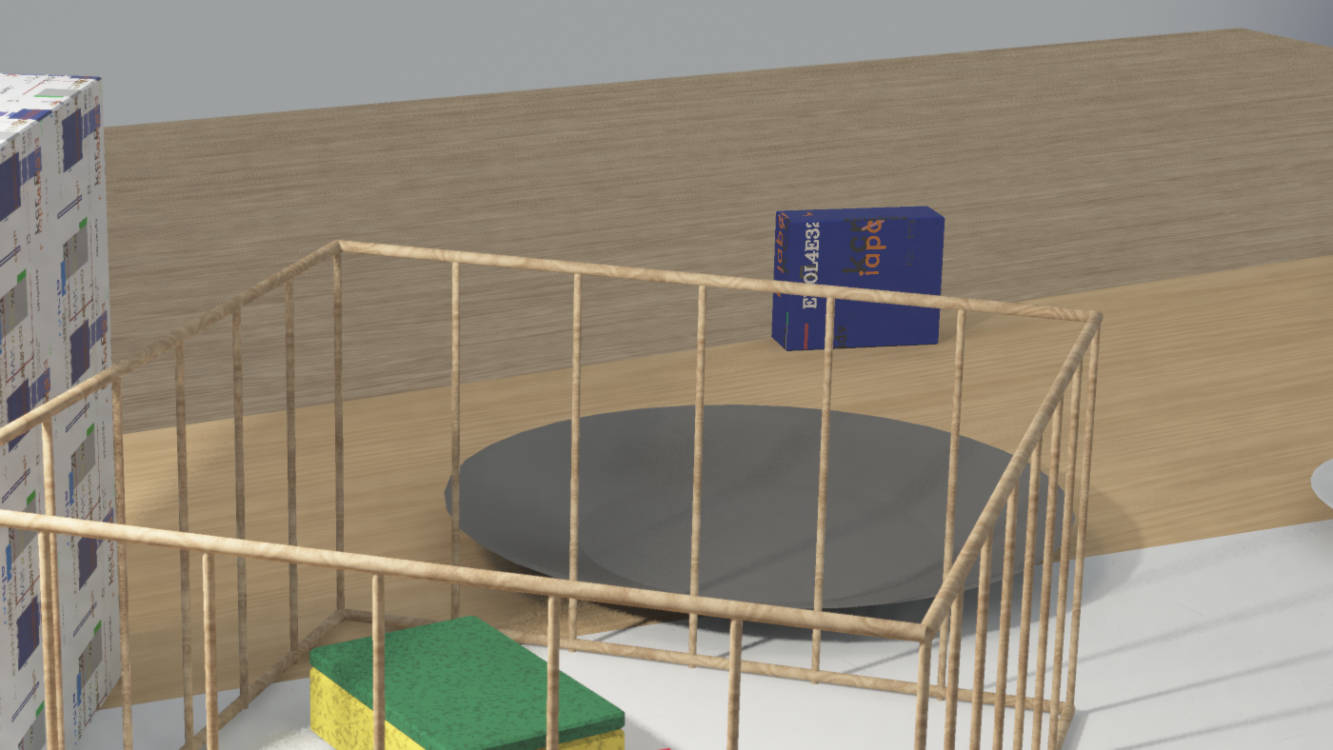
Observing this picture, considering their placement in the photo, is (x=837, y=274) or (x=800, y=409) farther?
(x=837, y=274)

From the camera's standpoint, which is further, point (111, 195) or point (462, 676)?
point (111, 195)

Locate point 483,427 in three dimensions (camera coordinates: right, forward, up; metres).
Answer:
(-0.088, 1.331, -0.025)

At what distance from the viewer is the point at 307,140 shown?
216.29 inches

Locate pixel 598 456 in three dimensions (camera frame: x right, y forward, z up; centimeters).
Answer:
(-3.1, 124.9, -3.7)

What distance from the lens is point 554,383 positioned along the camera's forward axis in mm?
1407

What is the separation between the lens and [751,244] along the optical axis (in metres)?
4.738

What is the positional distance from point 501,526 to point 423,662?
0.628ft

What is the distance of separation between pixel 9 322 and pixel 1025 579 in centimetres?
32.6

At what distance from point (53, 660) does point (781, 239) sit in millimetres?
775

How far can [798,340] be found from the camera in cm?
147.4

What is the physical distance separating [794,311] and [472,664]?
0.543 m

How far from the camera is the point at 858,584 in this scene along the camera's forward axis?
1124 millimetres

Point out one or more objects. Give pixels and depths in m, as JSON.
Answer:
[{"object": "plate", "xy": [745, 503], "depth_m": 1.218}]

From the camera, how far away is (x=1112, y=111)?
19.677 ft

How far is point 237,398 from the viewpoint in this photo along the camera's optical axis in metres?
0.965

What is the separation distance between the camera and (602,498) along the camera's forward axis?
47.94 inches

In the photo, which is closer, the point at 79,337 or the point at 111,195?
the point at 79,337
